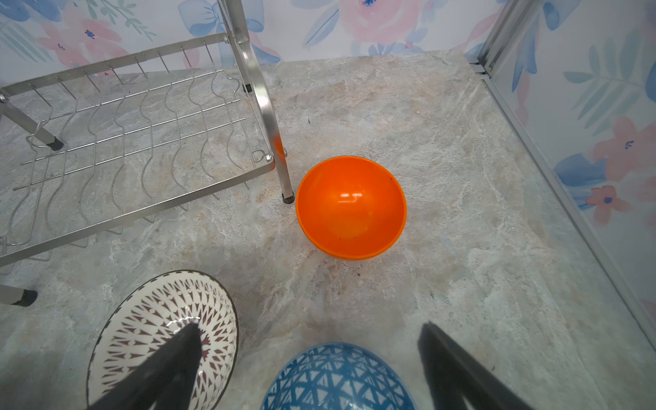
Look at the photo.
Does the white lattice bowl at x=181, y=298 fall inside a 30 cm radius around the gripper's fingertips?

yes

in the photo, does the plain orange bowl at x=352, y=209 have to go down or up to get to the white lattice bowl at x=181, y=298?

down

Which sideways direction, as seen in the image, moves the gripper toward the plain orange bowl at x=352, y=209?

right

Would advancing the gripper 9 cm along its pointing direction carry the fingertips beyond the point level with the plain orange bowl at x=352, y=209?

no

